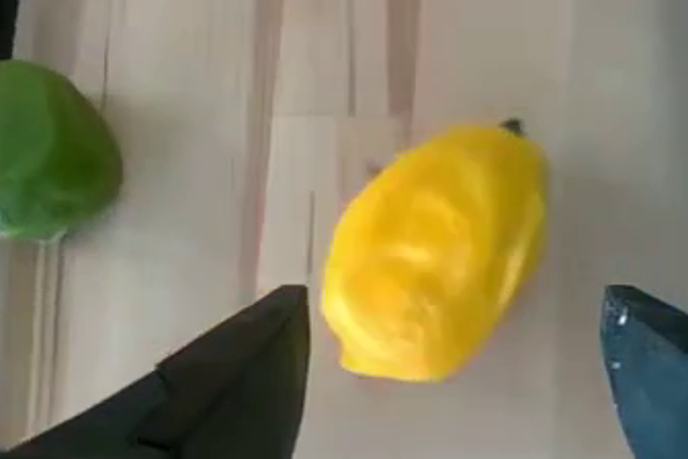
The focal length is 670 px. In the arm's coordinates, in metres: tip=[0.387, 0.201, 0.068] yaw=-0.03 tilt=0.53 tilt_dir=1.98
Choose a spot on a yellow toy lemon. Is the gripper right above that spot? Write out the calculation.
Yellow toy lemon: at (437, 240)
Spot straight below the gripper: (493, 311)
Gap right in the image ~ -0.010 m
Gap up in the image ~ 0.016 m
Image right, in the arm's axes = (cos(yaw), sin(yaw)) = (cos(-0.03), sin(-0.03)) = (1.000, -0.030)
Image up, in the arm's axes = (-sin(yaw), cos(yaw)) = (0.030, 1.000)
Move = gap right * image right + gap up * image up = -0.010 * (1.000, -0.030) + 0.016 * (0.030, 1.000) = (-0.010, 0.016) m
Target = tip + move = (0.387, 0.201) + (-0.010, 0.016) = (0.377, 0.217) m
Distance to move = sqrt((-0.010)**2 + 0.016**2) = 0.019 m
Lined up (within 0.02 m)? 0.019 < 0.02, so yes
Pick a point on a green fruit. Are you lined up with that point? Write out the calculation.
Green fruit: at (15, 138)
Spot straight below the gripper: (493, 311)
Gap right in the image ~ -0.124 m
Gap up in the image ~ 0.045 m
Image right, in the arm's axes = (cos(yaw), sin(yaw)) = (cos(-0.03), sin(-0.03)) = (1.000, -0.030)
Image up, in the arm's axes = (-sin(yaw), cos(yaw)) = (0.030, 1.000)
Move = gap right * image right + gap up * image up = -0.124 * (1.000, -0.030) + 0.045 * (0.030, 1.000) = (-0.123, 0.049) m
Target = tip + move = (0.387, 0.201) + (-0.123, 0.049) = (0.264, 0.250) m
Distance to move = sqrt((-0.123)**2 + 0.049**2) = 0.132 m
Lined up (within 0.02 m)? 0.132 >= 0.02, so no
